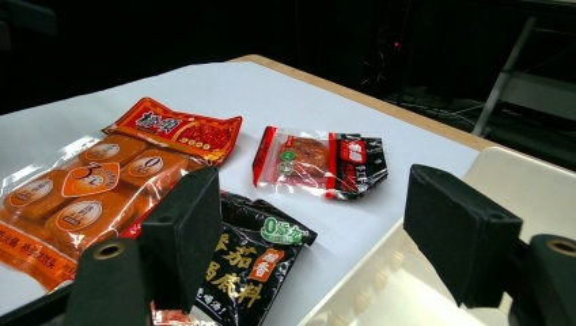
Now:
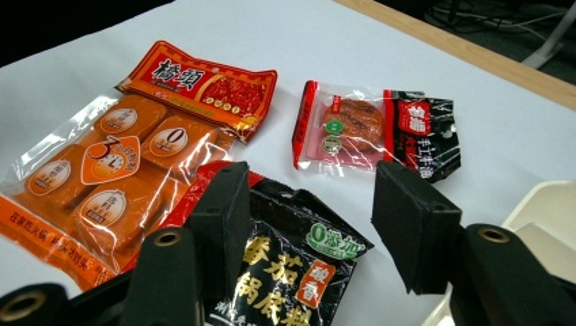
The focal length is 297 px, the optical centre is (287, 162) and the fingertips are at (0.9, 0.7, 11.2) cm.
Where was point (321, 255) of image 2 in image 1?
[272, 244]
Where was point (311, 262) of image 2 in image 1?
[264, 250]
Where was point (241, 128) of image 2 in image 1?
[210, 159]
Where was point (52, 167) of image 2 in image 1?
[35, 185]
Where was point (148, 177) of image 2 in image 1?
[125, 192]
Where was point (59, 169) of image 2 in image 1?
[41, 185]
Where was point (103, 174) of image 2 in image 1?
[83, 189]
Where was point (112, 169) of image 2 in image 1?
[91, 185]
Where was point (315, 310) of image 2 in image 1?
[265, 283]
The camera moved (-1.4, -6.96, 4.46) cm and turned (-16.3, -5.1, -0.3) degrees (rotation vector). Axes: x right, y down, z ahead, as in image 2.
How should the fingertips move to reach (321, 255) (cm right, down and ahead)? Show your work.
In image 1: (272, 244)
Lens distortion: small
With the camera's turn undone = (272, 244) rotated by (16.3, 5.1, 0.3) degrees = (298, 157)
Parallax in y = 157 - 255 = -98 px
Pixels from centre = 157 - 162 = -5 px
Depth = (focal length × move down - pixels from centre × move ahead) / parallax = (297 × (-6.96) - (-5) × 4.46) / (-98) = (-2067.12 - (-22.3)) / (-98) = -2044.82 / (-98) = 20.9 cm
Right of the camera = (x - centre x) × depth / focal length = (321 - 287) × 20.9 / 297 = 2.4 cm
Down from the camera = (y - centre y) × depth / focal length = (255 - 162) × 20.9 / 297 = 6.5 cm
Offset = (right, down, depth) - fingertips = (2.4, 6.5, 20.9) - (0.9, 0.7, 11.2) = (1.5, 5.8, 9.7) cm
If I closed now, would that point be between the fingertips? no
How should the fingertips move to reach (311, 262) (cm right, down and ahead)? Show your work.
In image 1: (264, 250)
Lens distortion: small
With the camera's turn undone = (264, 250) rotated by (16.3, 5.1, 0.3) degrees = (291, 163)
Parallax in y = 163 - 262 = -99 px
Pixels from centre = 163 - 162 = 1 px
Depth = (focal length × move down - pixels from centre × move ahead) / parallax = (297 × (-6.96) - 1 × 4.46) / (-99) = (-2067.12 - 4.46) / (-99) = -2071.58 / (-99) = 20.9 cm
Right of the camera = (x - centre x) × depth / focal length = (311 - 287) × 20.9 / 297 = 1.7 cm
Down from the camera = (y - centre y) × depth / focal length = (262 - 162) × 20.9 / 297 = 7.0 cm
Offset = (right, down, depth) - fingertips = (1.7, 7.0, 20.9) - (0.9, 0.7, 11.2) = (0.8, 6.3, 9.7) cm
If I closed now, would that point be between the fingertips? no
